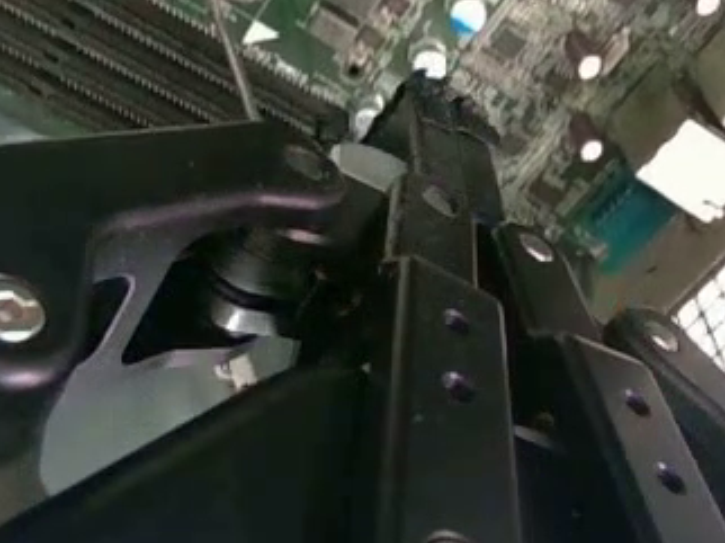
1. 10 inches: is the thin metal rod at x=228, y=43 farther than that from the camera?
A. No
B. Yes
A. No
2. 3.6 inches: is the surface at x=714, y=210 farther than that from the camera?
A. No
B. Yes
B. Yes
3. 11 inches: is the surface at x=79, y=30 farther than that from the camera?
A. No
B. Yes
A. No
